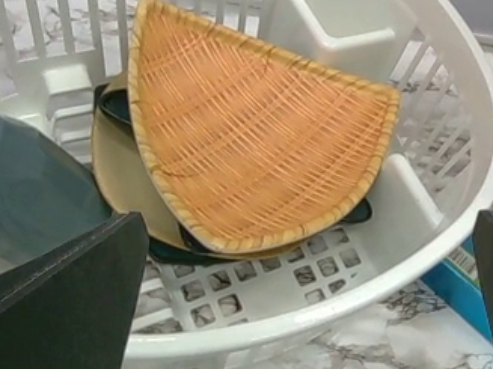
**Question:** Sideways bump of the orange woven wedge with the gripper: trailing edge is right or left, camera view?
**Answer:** right

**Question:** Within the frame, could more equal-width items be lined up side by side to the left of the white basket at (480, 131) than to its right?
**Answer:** yes

